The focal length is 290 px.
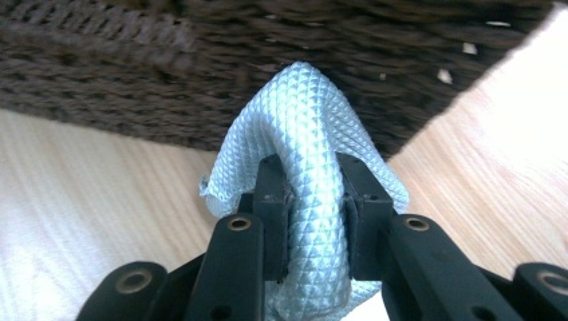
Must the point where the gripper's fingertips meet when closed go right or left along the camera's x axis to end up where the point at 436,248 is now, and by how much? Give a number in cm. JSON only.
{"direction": "right", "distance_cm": 2.3}

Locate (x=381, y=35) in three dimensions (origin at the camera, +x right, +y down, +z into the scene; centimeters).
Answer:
(2.5, -3.2, 7.4)

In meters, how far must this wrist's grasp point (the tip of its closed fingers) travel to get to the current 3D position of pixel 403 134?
0.043

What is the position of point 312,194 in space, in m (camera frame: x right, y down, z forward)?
(0.008, 0.009, 0.077)

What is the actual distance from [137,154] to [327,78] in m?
0.127

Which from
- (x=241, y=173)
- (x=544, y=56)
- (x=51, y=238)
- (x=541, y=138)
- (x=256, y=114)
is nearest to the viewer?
(x=256, y=114)

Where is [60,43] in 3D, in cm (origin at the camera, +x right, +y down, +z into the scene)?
(-8.0, -4.2, 10.3)

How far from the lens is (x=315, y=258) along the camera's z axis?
0.075 metres

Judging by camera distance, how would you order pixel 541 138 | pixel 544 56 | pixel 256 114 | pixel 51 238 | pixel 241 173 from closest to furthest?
pixel 256 114 → pixel 241 173 → pixel 51 238 → pixel 541 138 → pixel 544 56

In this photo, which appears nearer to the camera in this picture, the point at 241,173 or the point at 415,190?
the point at 241,173

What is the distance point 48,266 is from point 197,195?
0.250 ft

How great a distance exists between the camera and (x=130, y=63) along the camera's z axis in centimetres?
10.6

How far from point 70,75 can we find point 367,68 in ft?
0.395

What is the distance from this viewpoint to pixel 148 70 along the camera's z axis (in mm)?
109

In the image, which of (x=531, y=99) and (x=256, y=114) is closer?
(x=256, y=114)

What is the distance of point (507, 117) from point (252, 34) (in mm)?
193

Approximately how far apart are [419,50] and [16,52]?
0.147 m

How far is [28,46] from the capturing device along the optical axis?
0.109 m

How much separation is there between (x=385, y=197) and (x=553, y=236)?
16.1 centimetres

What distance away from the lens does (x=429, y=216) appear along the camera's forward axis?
0.535ft

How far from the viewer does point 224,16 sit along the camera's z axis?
0.252 ft

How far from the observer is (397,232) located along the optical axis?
0.065 meters

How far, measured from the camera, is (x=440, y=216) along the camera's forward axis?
16.4cm

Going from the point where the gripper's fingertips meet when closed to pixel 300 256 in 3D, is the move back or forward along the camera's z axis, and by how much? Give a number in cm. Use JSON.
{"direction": "back", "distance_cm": 3.7}

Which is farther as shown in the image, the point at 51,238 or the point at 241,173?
the point at 51,238

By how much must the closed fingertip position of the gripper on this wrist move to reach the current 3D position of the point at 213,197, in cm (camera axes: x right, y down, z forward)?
(-3.9, 1.0, 1.4)

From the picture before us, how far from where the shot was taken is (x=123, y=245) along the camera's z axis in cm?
14.5
